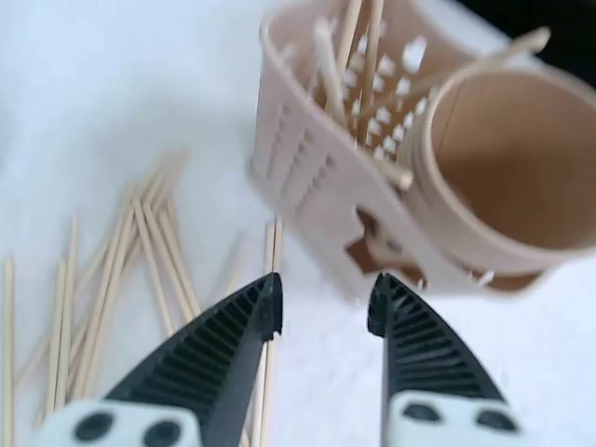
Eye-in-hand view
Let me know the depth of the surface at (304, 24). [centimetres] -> About 21.3 cm.
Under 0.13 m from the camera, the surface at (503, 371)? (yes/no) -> No.
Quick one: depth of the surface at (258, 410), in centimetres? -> About 28.9 cm.
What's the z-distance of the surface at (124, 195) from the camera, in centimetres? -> About 31.1 cm.
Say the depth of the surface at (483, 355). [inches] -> About 12.6 in.
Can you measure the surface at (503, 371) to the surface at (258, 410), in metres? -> About 0.186 m.
